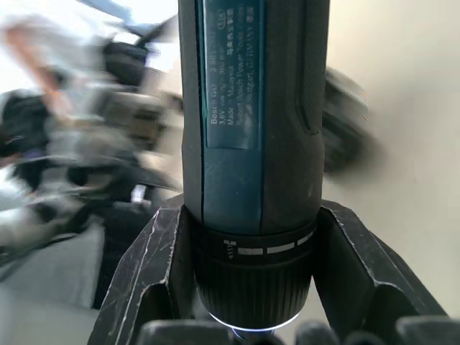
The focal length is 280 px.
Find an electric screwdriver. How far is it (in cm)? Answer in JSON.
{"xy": [253, 53], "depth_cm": 5.7}
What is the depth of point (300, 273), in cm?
7.4
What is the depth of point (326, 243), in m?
0.074
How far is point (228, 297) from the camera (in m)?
0.076
